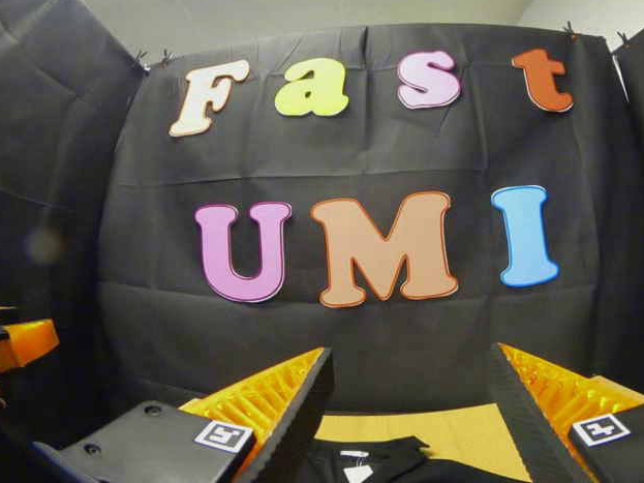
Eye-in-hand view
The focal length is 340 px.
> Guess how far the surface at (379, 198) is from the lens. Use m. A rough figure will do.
0.85 m
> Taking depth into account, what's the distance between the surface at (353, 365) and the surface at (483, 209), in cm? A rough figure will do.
55 cm
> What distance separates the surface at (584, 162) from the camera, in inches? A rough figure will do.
29 in
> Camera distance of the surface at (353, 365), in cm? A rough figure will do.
79 cm
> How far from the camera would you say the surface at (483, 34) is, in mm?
882 mm
